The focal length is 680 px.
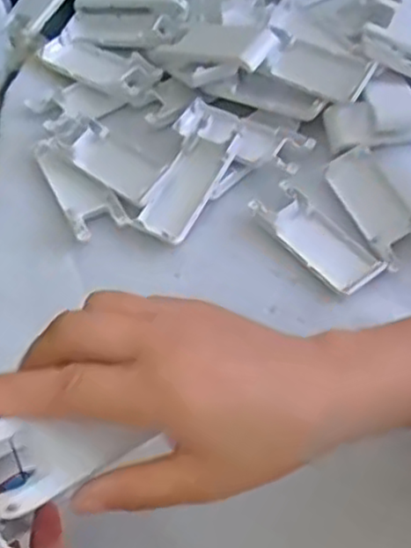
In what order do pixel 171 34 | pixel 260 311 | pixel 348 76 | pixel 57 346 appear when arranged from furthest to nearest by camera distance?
pixel 171 34, pixel 348 76, pixel 260 311, pixel 57 346

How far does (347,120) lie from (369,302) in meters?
0.153

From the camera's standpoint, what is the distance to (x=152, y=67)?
58.1cm

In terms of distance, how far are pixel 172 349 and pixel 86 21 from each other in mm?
467

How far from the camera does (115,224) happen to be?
502 mm

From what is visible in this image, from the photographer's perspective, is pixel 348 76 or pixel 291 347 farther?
pixel 348 76

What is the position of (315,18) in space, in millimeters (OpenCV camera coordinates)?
(92, -209, 581)

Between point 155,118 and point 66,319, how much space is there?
1.024ft

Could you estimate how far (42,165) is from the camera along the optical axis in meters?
0.540

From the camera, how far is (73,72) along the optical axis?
0.592 m

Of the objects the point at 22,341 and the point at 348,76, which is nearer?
the point at 22,341

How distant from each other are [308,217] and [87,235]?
15.7 cm

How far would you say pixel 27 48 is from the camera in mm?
620

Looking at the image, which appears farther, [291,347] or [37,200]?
[37,200]

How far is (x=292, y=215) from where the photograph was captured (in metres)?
0.492

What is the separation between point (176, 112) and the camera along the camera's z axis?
0.564 meters

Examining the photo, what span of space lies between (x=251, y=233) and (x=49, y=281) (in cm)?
14.3

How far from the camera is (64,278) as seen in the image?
487 millimetres

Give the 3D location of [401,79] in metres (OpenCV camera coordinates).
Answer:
(0.152, -0.150, 0.534)

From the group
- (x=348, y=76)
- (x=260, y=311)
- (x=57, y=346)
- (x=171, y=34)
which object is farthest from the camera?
(x=171, y=34)

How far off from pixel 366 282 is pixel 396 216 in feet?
0.182

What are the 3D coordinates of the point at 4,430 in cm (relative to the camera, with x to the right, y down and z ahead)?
(-7.5, 5.9, 26.2)

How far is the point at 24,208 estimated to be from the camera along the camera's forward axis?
0.521 metres
